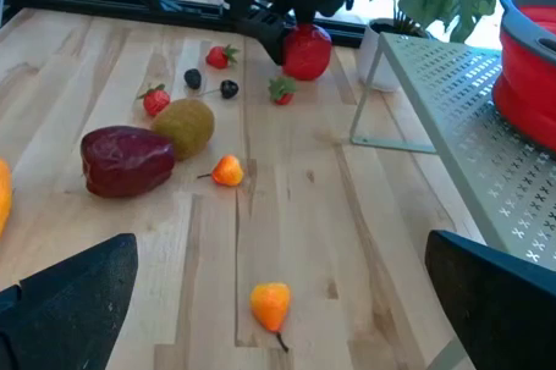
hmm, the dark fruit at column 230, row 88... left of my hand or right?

The dark fruit at column 230, row 88? left.

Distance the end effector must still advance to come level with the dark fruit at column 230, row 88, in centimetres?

That'd be 44.6 cm.

